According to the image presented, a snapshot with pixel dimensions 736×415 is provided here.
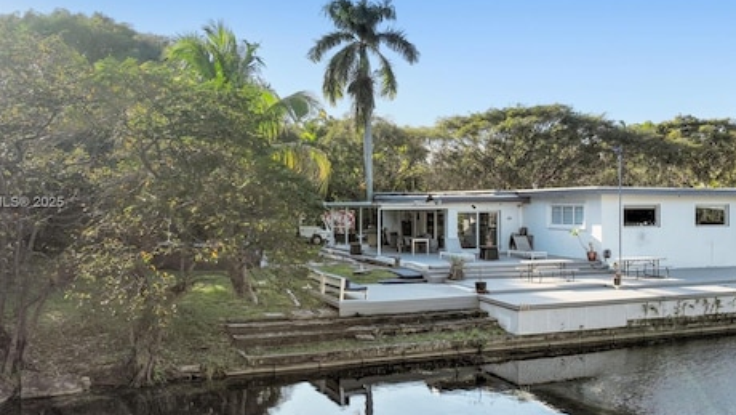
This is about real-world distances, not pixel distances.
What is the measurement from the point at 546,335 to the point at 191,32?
42.7 feet

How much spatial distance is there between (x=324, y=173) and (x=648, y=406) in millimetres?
11991

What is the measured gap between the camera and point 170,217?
345 inches

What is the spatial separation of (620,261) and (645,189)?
141 inches

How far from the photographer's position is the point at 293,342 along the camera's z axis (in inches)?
456

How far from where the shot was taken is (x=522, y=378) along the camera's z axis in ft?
34.6

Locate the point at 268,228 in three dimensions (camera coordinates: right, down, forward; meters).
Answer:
(-1.58, 0.33, 9.22)

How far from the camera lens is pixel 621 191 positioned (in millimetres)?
18013

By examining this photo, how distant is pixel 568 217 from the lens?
20.0 meters

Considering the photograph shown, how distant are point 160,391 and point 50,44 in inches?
227

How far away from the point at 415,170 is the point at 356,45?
38.2ft

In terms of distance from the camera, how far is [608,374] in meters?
10.7

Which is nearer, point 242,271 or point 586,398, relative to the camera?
point 586,398

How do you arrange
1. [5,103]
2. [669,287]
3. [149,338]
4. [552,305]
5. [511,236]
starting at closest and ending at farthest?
[5,103] < [149,338] < [552,305] < [669,287] < [511,236]

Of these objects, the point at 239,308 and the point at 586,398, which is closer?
the point at 586,398

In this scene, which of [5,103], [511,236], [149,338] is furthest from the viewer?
[511,236]

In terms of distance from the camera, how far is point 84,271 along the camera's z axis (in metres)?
8.45

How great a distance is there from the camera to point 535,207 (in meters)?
21.5

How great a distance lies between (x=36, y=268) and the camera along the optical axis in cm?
974

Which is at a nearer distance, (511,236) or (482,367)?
(482,367)

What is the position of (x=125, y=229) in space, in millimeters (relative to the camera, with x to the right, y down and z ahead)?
(-3579, 331, 8633)

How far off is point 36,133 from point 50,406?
13.9 feet

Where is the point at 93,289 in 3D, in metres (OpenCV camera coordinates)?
(-4.26, 1.27, 9.08)
